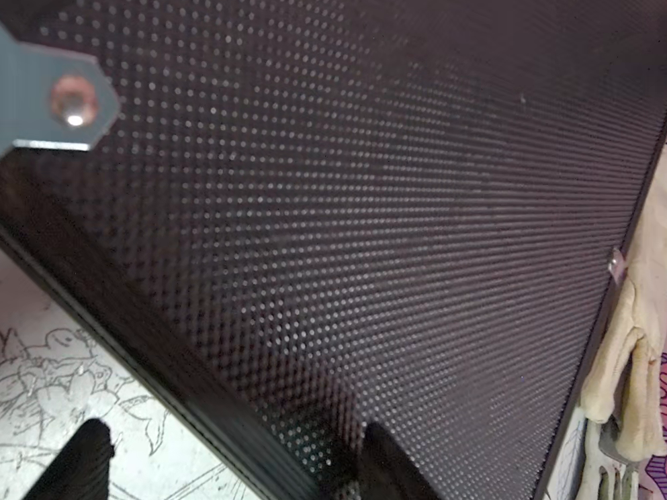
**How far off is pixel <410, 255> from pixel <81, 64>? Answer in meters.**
My estimate is 0.075 meters.

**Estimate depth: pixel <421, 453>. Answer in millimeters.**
Its depth is about 113 millimeters.

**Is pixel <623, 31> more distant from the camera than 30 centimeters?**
No

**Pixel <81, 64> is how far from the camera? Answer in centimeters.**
5.2 centimeters or so.

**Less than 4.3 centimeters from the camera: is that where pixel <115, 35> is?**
No

